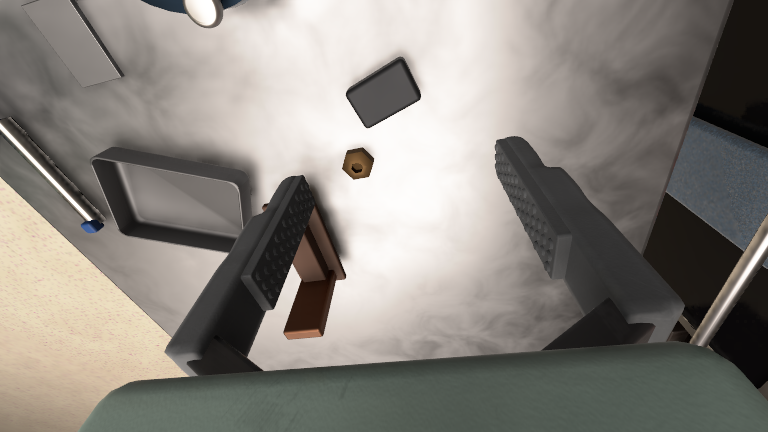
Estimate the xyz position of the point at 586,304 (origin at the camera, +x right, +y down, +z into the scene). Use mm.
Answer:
(47, 21, 72)

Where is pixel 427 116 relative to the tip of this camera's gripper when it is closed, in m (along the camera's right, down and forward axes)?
(0.033, -0.071, 0.144)

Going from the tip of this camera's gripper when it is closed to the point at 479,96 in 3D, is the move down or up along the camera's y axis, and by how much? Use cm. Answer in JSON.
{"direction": "up", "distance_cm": 8.4}

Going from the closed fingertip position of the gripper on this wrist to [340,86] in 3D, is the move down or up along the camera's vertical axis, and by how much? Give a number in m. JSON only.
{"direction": "up", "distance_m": 0.093}

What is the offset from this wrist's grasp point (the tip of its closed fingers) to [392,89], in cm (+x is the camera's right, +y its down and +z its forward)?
(0.1, -8.3, 11.5)

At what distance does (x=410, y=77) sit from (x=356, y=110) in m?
0.05

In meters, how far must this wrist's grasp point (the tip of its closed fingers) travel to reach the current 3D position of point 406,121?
0.16

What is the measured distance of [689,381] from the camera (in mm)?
33

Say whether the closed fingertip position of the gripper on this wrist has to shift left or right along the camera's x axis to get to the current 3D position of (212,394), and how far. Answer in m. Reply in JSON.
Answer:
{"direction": "left", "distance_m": 0.030}

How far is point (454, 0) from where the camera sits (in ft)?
0.74

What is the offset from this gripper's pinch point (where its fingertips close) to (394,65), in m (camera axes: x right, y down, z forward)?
(0.002, -0.098, 0.105)

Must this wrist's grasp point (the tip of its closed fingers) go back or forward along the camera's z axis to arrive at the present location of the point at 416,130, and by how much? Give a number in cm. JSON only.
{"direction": "forward", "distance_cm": 15.2}

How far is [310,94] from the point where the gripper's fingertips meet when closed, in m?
0.18

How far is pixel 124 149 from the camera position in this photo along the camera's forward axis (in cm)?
30.4

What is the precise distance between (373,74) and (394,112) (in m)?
0.03

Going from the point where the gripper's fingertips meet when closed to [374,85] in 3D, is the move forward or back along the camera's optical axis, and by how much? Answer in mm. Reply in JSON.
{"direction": "forward", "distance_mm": 113}

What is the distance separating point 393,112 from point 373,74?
3.3cm

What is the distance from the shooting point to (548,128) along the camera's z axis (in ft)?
0.91

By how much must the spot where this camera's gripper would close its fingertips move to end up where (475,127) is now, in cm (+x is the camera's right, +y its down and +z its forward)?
(7.7, -6.2, 14.8)

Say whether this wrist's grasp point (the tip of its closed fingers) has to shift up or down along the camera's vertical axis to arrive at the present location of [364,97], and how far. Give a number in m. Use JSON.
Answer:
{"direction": "up", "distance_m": 0.079}
